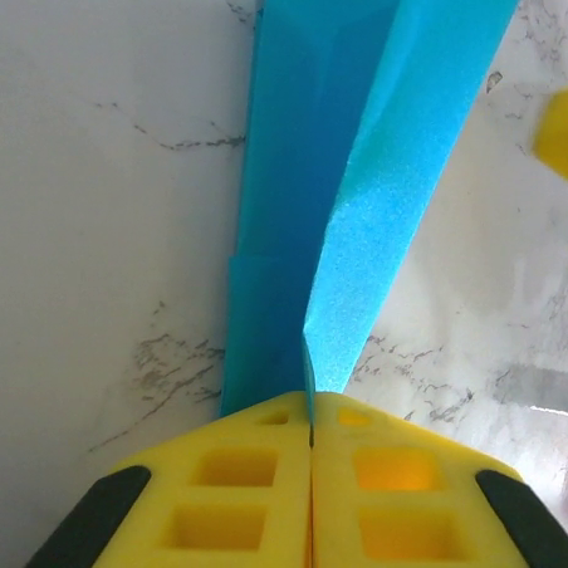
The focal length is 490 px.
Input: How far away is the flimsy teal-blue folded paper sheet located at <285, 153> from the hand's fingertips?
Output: 50 mm
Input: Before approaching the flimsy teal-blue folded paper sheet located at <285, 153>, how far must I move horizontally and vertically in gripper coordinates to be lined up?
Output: 5 mm to the left, then 48 mm up
